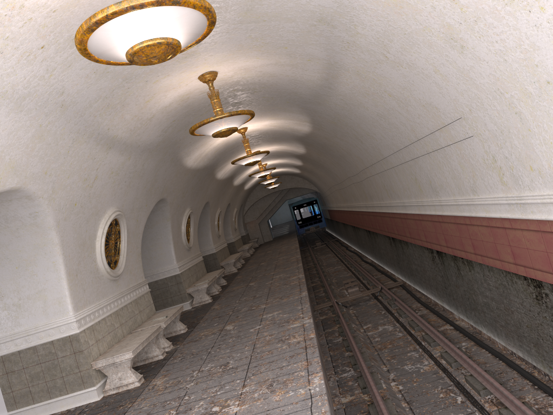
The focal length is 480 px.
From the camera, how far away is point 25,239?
632cm

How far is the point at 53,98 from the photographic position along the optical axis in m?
4.97

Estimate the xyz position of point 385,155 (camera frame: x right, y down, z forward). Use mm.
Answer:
(2131, -1021, 9379)

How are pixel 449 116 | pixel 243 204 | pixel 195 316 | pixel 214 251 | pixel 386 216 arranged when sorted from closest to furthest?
pixel 449 116 < pixel 195 316 < pixel 386 216 < pixel 214 251 < pixel 243 204

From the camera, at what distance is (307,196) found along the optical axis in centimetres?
5075

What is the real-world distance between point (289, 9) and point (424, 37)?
1455 millimetres

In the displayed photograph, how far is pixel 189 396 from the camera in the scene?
561cm

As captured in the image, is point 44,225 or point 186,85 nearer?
point 44,225

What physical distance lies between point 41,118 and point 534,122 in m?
4.76

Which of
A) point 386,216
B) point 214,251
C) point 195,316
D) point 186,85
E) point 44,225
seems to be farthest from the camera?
point 214,251

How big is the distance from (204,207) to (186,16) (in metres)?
14.9

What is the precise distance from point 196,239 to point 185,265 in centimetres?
237

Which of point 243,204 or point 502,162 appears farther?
point 243,204

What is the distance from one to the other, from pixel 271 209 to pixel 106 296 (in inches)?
988

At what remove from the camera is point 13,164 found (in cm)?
500

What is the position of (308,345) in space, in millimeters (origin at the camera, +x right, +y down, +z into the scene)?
(418, 1787, 6227)

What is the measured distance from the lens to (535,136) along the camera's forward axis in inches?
162

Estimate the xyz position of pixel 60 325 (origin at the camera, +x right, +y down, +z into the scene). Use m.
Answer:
(-3.00, 1.64, 6.64)

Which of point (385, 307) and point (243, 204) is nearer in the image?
point (385, 307)

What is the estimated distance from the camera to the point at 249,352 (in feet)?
22.1

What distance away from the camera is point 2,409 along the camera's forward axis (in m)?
6.68

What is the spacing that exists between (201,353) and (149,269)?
5.65m

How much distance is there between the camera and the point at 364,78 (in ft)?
21.3
